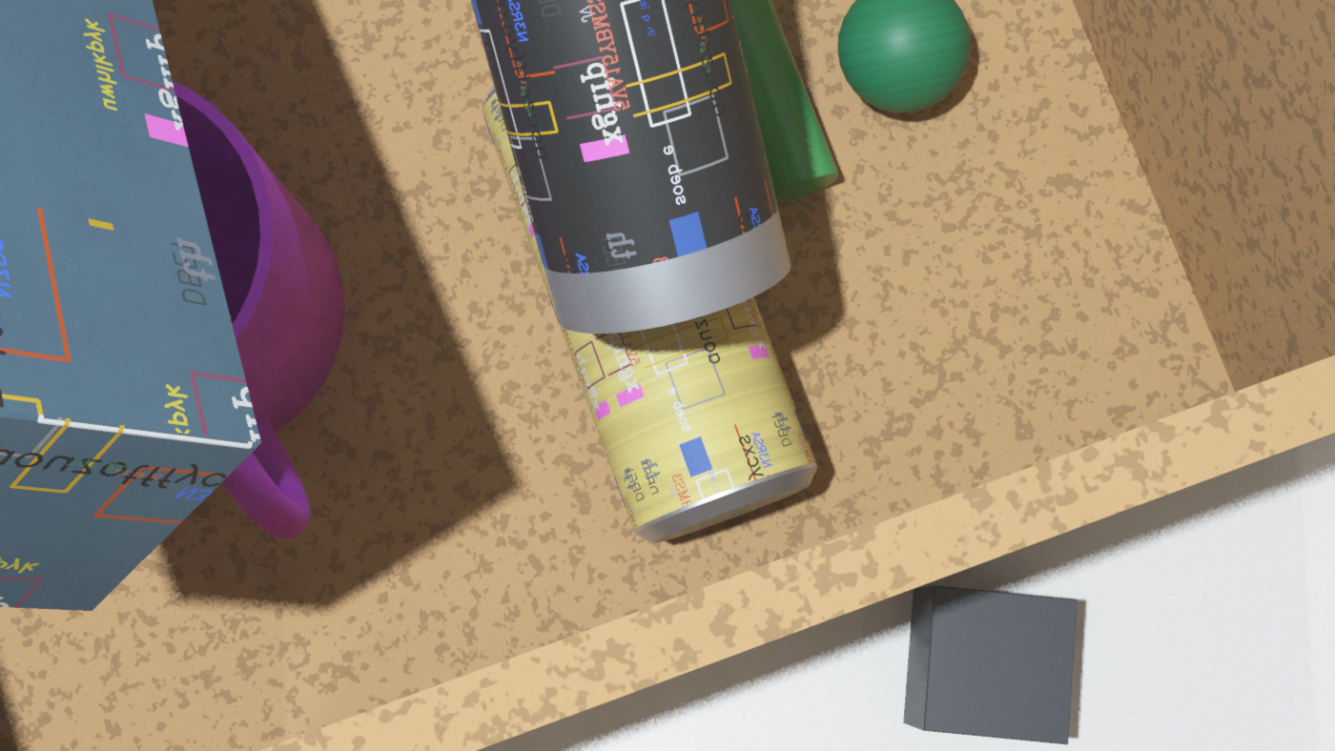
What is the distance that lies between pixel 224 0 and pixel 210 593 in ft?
0.578

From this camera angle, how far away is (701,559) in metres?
0.497

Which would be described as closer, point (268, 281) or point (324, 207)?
point (268, 281)

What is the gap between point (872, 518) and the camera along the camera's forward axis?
499 millimetres

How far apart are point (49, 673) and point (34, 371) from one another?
225 millimetres

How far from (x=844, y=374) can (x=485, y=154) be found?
0.124 m

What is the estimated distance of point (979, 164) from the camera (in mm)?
514

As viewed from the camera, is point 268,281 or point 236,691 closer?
point 268,281

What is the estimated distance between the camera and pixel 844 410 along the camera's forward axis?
504 millimetres

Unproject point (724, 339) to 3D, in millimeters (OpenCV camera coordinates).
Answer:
(15, -9, 456)

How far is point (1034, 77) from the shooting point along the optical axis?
518 mm

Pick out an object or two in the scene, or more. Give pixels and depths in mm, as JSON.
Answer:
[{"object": "ball", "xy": [903, 51], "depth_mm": 482}]

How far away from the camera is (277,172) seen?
0.513 metres

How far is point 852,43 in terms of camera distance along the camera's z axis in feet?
1.605

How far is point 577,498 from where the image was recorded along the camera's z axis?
0.499 metres

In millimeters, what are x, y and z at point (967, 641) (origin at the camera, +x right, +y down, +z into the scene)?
(79, 71, 459)

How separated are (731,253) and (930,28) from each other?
12.1 cm

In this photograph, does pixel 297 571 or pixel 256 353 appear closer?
pixel 256 353
